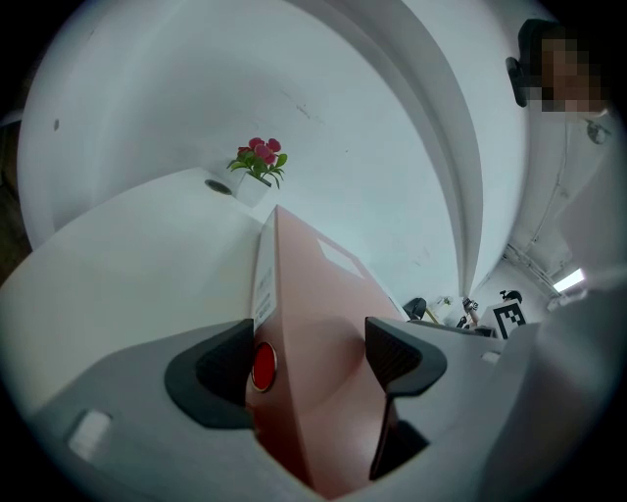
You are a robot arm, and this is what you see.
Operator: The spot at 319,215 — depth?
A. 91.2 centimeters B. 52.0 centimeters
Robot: B.
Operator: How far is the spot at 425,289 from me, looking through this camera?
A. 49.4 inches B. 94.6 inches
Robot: A.
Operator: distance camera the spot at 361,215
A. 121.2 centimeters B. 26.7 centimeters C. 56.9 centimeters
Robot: C.
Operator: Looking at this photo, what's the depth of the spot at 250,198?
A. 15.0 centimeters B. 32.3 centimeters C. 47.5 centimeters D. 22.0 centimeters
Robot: B.
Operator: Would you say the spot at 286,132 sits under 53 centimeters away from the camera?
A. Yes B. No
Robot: A.
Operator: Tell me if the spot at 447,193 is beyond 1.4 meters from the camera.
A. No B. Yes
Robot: A.
